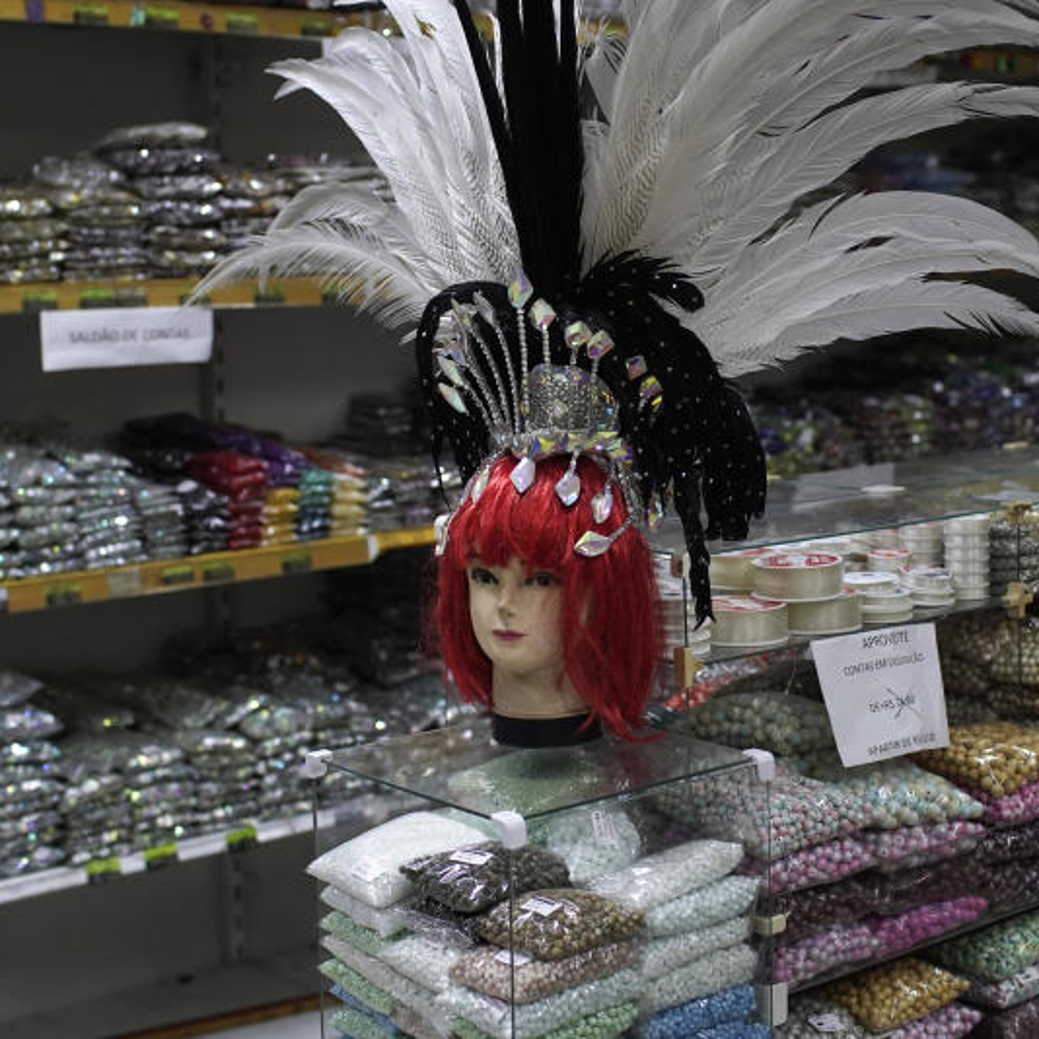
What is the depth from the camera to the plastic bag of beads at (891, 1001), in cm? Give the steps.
Edges: (850, 1017), (958, 976)
True size across the view ≈ 18.3 cm
Apparent size = √((958 - 850)² + (1017 - 976)²) = 116 px
Focal length ≈ 1740 px
Distance = focal length × true size / apparent size = 1740 × 18.3 / 116 = 274.5 cm
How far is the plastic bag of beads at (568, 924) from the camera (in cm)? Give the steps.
Edges: (479, 940), (638, 913)
True size across the view ≈ 19.8 cm
Apparent size = √((638 - 479)² + (940 - 913)²) = 161 px
Distance = focal length × true size / apparent size = 1740 × 19.8 / 161 = 214.0 cm
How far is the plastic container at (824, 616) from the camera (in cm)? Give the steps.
Edges: (788, 618), (861, 609)
True size across the view ≈ 11.5 cm
Apparent size = √((861 - 788)² + (618 - 609)²) = 74 px
Distance = focal length × true size / apparent size = 1740 × 11.5 / 74 = 270.4 cm
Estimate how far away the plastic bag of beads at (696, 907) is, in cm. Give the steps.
Edges: (644, 928), (759, 886)
True size across the view ≈ 16.4 cm
Apparent size = √((759 - 644)² + (928 - 886)²) = 122 px
Distance = focal length × true size / apparent size = 1740 × 16.4 / 122 = 233.9 cm
